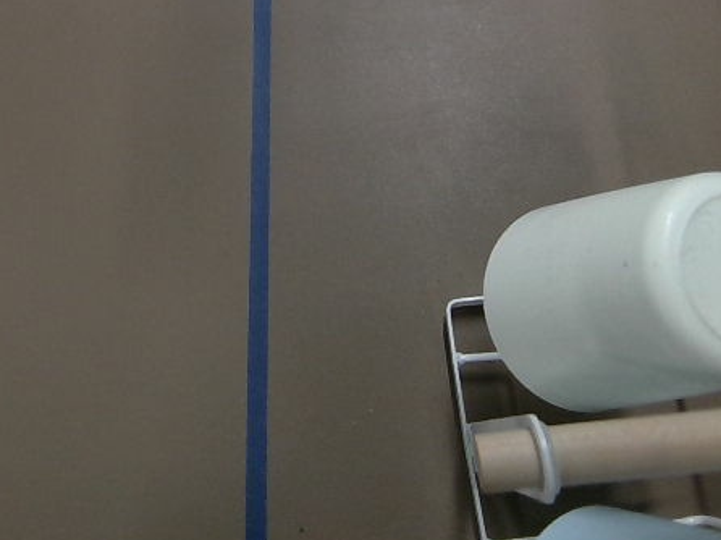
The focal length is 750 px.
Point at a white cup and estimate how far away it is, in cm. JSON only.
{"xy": [661, 290], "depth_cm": 19.9}
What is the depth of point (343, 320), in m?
0.364
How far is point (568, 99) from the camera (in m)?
0.388
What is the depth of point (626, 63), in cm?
39.0
